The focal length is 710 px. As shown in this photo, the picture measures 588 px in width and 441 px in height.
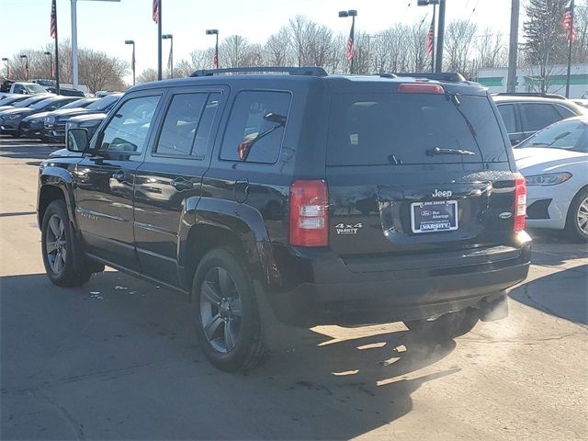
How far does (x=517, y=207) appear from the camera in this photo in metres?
4.70

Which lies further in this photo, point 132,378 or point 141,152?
point 141,152

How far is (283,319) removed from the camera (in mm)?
4148

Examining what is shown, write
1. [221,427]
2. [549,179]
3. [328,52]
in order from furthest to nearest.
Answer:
[328,52] > [549,179] > [221,427]

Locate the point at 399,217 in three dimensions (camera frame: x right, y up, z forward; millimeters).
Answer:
(623, 19, 4191)

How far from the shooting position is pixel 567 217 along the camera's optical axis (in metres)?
9.05

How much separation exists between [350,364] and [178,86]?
7.99ft

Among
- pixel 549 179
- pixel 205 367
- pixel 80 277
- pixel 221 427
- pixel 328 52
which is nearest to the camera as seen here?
pixel 221 427

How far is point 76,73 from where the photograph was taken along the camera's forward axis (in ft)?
161

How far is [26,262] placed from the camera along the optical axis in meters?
7.81

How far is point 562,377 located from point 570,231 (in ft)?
15.8

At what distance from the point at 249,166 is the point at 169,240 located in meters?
1.06

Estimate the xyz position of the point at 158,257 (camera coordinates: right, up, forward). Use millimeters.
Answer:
(-1018, -279, 5312)

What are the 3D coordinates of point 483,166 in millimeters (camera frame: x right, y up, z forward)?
(1231, 349, 4590)

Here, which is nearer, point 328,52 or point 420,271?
point 420,271

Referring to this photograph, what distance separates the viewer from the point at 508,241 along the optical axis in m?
4.63

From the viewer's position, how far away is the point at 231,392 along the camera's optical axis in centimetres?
434

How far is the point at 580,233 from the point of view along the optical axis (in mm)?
9086

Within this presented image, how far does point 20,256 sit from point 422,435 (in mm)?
5777

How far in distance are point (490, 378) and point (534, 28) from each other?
67093 mm

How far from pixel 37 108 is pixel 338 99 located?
27295 mm

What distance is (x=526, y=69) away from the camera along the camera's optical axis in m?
55.5

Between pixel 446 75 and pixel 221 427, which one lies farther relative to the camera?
pixel 446 75
